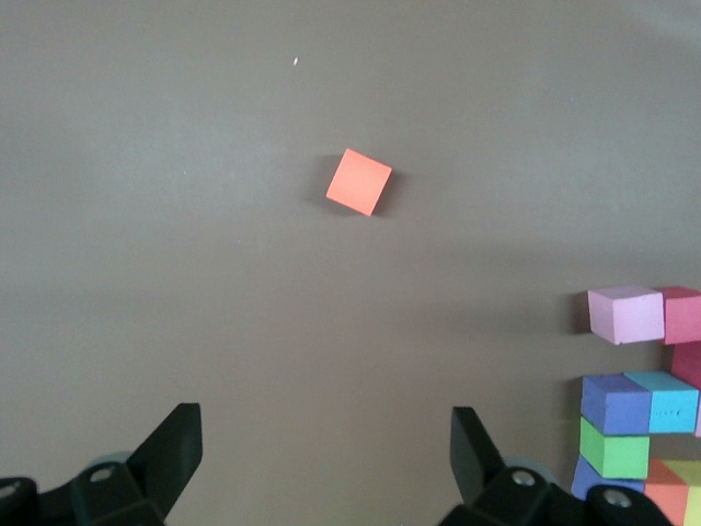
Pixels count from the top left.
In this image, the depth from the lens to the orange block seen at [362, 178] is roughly 51 cm.
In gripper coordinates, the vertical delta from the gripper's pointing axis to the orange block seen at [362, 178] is 14 cm up.
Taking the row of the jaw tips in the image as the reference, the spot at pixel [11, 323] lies above it.
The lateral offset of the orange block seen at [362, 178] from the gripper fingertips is 2 cm to the right.
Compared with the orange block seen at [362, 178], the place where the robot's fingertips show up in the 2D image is lower.
